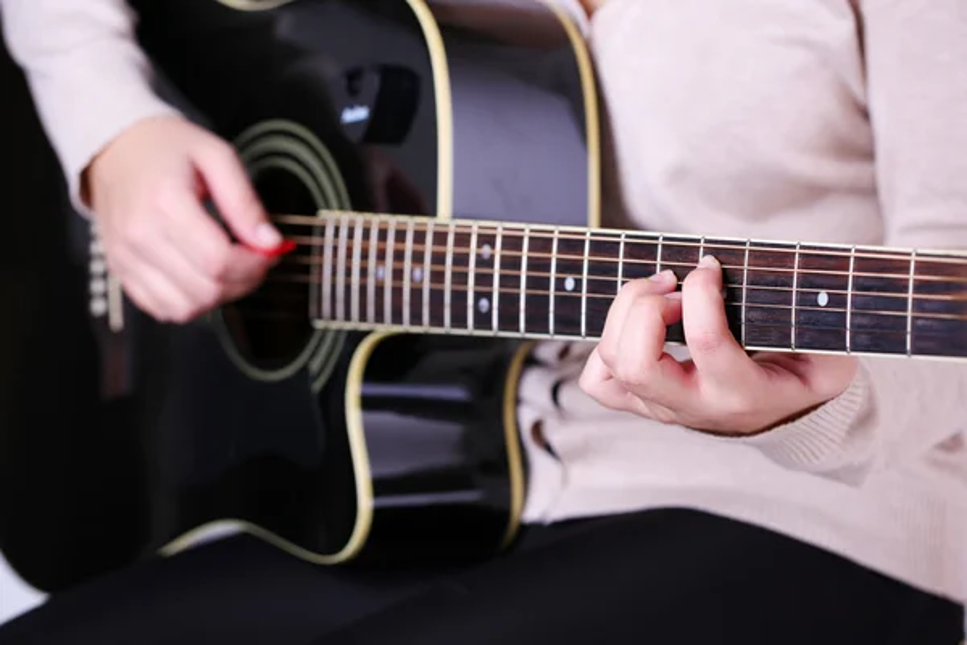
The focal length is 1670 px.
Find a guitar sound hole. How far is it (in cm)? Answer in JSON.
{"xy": [282, 286], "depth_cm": 84.8}
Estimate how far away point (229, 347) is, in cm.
88.7
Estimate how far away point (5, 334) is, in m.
0.923
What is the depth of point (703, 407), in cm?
67.5
